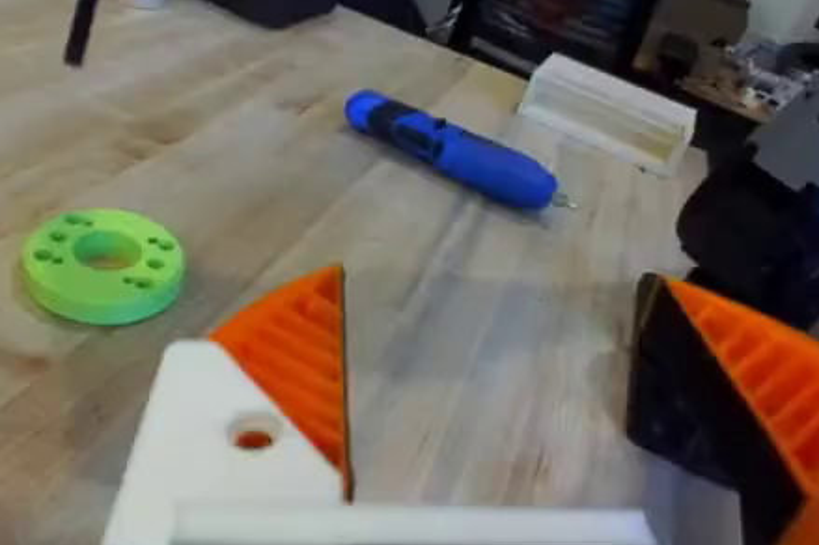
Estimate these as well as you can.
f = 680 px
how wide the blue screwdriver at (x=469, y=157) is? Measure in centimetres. ~4.3 centimetres
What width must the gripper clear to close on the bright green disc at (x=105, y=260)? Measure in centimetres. ~8.6 centimetres
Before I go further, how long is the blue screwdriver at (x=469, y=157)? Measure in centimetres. ~23.7 centimetres
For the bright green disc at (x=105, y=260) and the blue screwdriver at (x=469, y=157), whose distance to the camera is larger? the blue screwdriver
